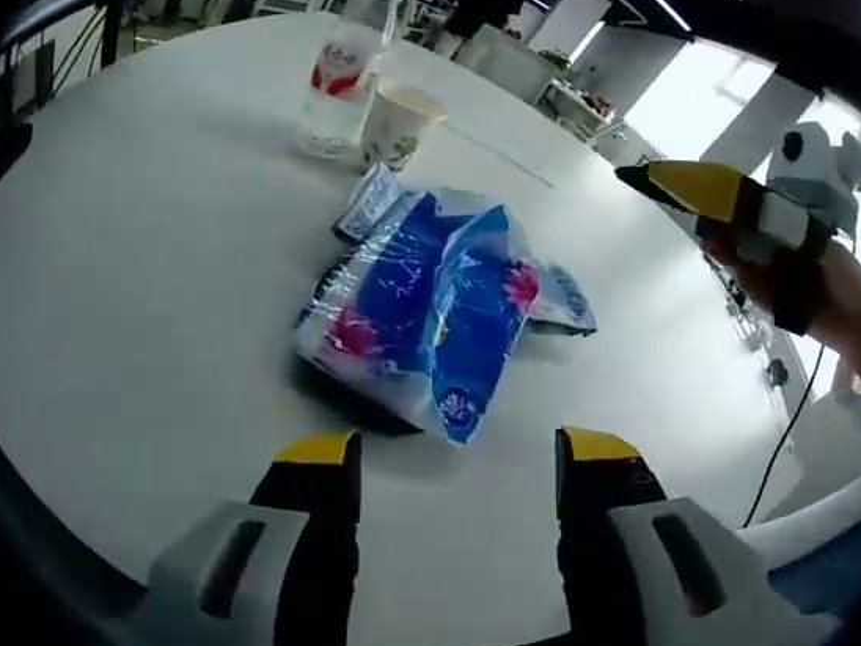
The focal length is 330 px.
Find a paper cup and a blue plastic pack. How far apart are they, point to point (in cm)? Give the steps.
Paper cup: pixel (404, 117), depth: about 23.9 cm
Blue plastic pack: pixel (414, 323), depth: about 14.8 cm
Difference across the image: about 15.4 cm
Depth difference = 23.9 - 14.8 = 9.1 cm
Distance = sqrt(difference across the image^2 + depth difference^2) = sqrt(15.4^2 + 9.1^2) = 17.9 cm
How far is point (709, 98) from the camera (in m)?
2.37
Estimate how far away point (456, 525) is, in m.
0.14
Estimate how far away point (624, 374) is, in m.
0.31
